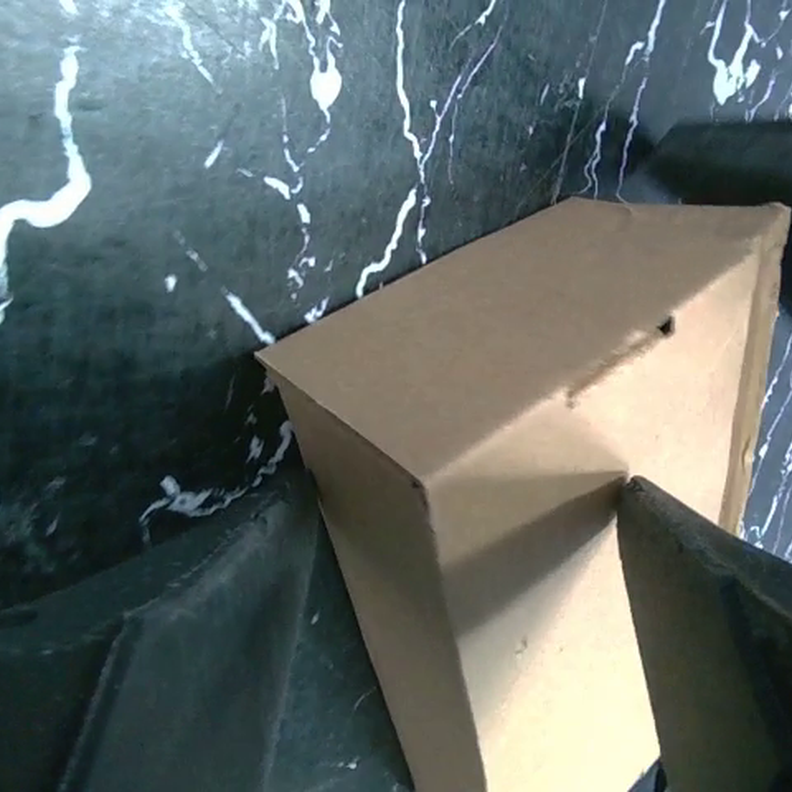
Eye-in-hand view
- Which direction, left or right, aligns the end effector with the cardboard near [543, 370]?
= right
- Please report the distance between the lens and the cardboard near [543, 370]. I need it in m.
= 0.122
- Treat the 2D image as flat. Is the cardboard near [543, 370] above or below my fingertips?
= above
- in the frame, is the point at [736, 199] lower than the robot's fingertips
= no
